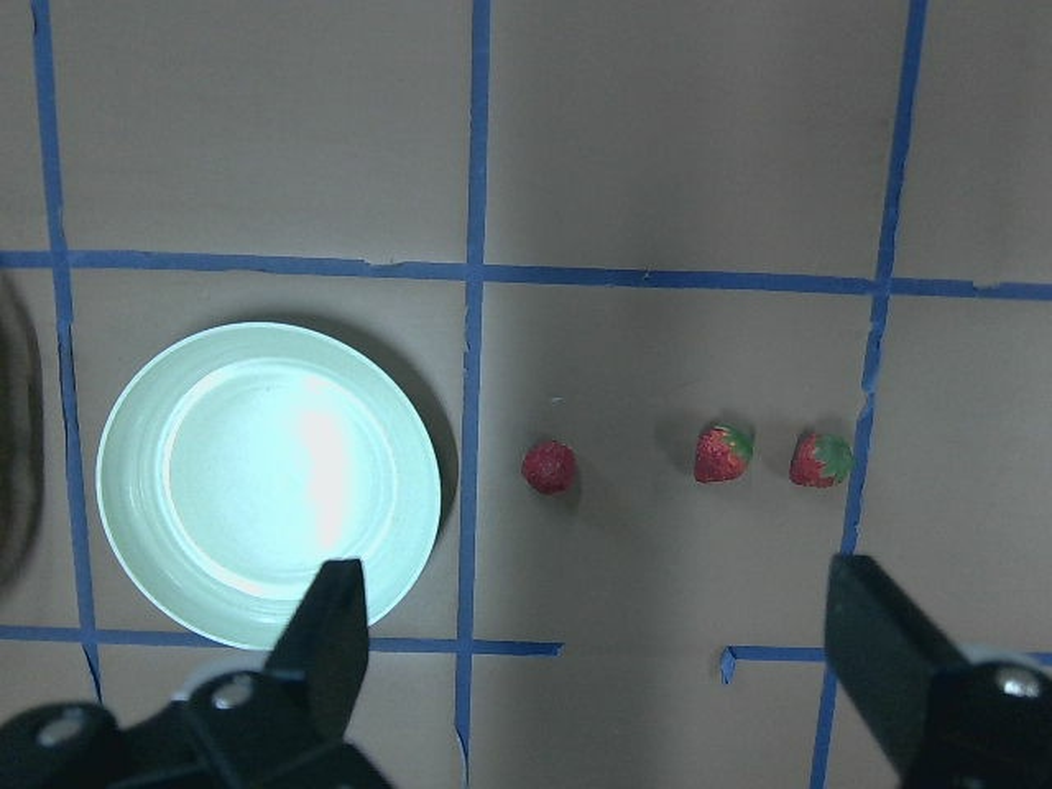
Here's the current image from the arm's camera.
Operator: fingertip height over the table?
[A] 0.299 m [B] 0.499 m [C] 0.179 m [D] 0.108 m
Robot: A
